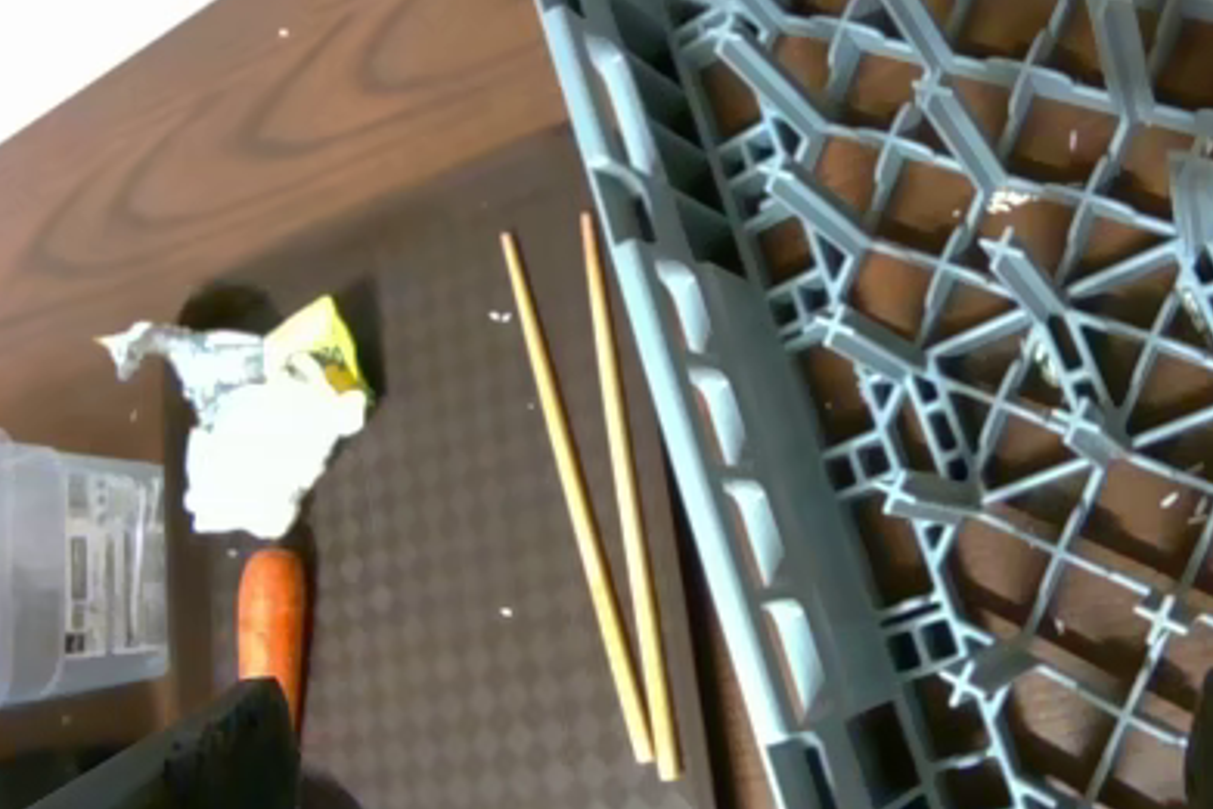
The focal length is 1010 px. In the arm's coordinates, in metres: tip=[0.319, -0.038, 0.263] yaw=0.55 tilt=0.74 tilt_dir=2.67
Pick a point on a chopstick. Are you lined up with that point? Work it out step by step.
Chopstick: pixel (659, 739)
Where the gripper would land if lowered vertically: (1102, 628)
Offset right in the picture ≈ -0.167 m
Offset up in the picture ≈ -0.047 m
Picture right, in the arm's axes = (cos(yaw), sin(yaw)) = (cos(0.55), sin(0.55)) = (0.853, 0.523)
Picture up, in the arm's axes = (-sin(yaw), cos(yaw)) = (-0.523, 0.853)
Move = offset right × picture right + offset up × picture up = -0.167 × (0.853, 0.523) + (-0.047) × (-0.523, 0.853) = (-0.118, -0.127) m
Goal = tip + move = (0.319, -0.038) + (-0.118, -0.127) = (0.201, -0.165) m
Length of the move = √((-0.118)² + (-0.127)²) = 0.173 m
Lined up (within 0.02 m)? 0.173 ≥ 0.02, so no
